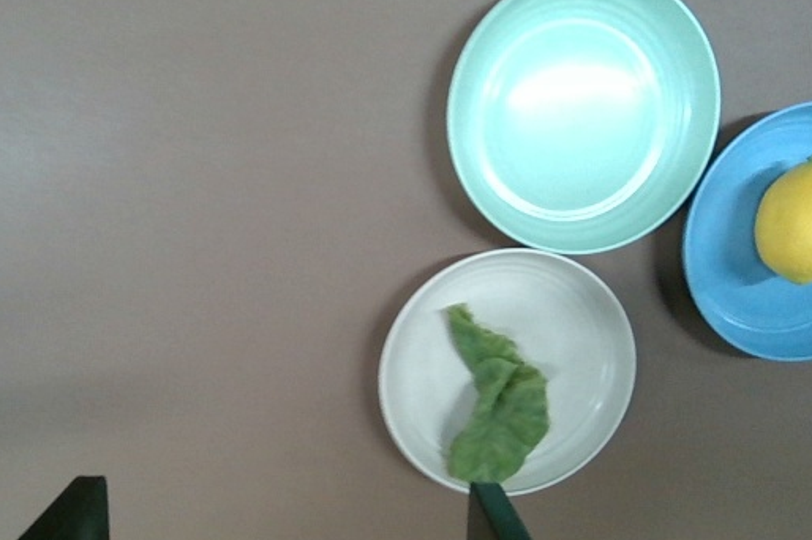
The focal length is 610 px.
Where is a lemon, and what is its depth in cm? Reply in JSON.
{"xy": [792, 217], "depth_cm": 43.0}
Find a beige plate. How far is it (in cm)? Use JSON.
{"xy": [583, 321], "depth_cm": 47.7}
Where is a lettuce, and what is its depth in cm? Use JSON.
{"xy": [496, 403], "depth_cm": 47.5}
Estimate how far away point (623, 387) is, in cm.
47.7
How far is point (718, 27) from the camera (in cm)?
45.0
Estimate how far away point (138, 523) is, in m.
0.493
